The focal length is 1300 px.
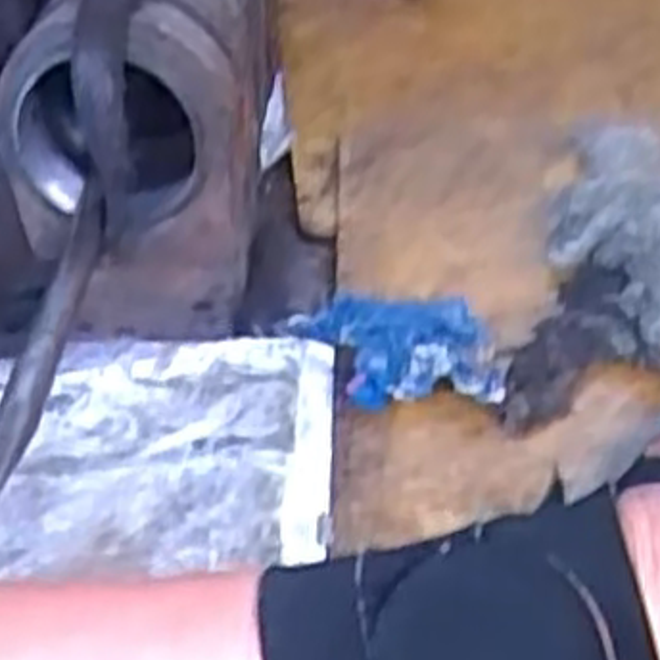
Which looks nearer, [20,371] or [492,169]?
[20,371]

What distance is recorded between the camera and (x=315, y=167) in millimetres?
1509

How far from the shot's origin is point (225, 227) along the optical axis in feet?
4.233

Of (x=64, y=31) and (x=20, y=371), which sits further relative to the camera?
(x=64, y=31)

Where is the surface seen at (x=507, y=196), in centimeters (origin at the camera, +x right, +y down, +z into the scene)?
(19.3, -14.5, 140.9)

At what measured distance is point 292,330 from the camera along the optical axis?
1.236m

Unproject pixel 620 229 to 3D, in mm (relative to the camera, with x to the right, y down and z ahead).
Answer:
(276, -96, 1228)

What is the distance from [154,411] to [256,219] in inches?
15.49

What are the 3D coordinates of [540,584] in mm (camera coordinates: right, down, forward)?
(43, 52, 262)

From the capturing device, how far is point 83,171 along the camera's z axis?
1284 mm

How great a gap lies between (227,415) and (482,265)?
1.123ft

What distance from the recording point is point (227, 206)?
130.1cm

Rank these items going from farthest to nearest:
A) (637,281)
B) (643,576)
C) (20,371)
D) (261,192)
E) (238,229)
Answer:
(261,192) > (238,229) > (637,281) > (20,371) > (643,576)

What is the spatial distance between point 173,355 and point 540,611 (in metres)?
0.994

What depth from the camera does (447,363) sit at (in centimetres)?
117.3

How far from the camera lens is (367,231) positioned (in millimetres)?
1418

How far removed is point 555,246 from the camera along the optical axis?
1283 millimetres

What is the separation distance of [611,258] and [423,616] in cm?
98.0

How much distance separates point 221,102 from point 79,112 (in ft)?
0.620

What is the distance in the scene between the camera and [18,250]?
51.09 inches

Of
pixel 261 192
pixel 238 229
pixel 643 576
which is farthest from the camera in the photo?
pixel 261 192

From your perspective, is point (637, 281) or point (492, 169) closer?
point (637, 281)

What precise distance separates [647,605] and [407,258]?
1.127 m
